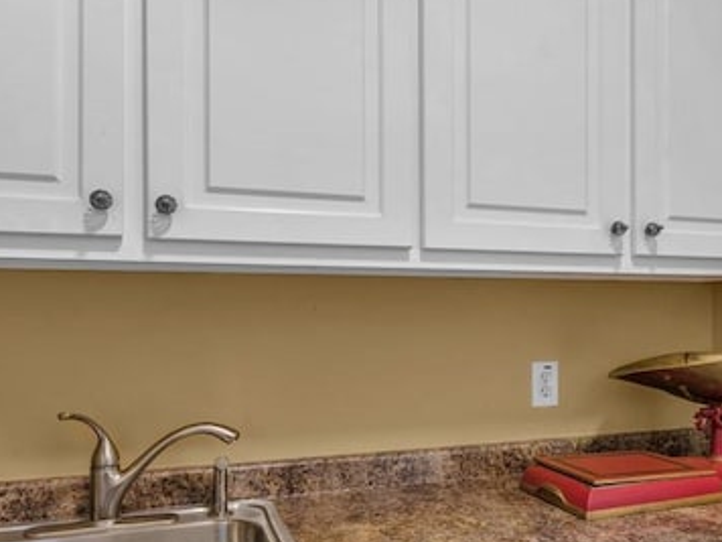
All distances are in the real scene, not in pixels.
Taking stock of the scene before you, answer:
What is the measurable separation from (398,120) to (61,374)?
795mm

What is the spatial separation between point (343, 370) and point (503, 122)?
62 cm

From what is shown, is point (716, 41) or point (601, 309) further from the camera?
point (601, 309)

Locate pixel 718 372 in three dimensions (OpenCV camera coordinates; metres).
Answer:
(0.79, 0.22, 1.54)

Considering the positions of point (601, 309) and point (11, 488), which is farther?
point (601, 309)

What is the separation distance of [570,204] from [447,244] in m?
0.28

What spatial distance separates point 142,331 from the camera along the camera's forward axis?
1480mm

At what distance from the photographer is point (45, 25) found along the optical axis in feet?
3.74

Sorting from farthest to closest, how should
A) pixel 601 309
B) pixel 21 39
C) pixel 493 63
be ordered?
pixel 601 309 → pixel 493 63 → pixel 21 39

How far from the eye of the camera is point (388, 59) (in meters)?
1.30

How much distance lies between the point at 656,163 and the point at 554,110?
0.86 ft

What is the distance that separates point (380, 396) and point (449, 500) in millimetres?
275

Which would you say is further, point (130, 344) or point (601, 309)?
point (601, 309)

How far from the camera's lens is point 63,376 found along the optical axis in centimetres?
143

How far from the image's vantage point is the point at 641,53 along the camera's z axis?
147 cm

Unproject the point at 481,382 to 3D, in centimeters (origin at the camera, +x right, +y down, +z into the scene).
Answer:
(29, 27, 170)

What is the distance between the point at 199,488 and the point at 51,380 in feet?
1.14

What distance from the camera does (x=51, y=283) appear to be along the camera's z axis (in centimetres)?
144

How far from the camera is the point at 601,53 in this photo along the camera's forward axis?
4.72 ft

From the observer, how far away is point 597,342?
5.97 feet

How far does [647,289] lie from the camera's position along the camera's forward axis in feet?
6.17

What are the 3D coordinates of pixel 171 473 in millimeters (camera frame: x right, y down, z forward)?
(-370, 400, 1449)

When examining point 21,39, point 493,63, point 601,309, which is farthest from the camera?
point 601,309
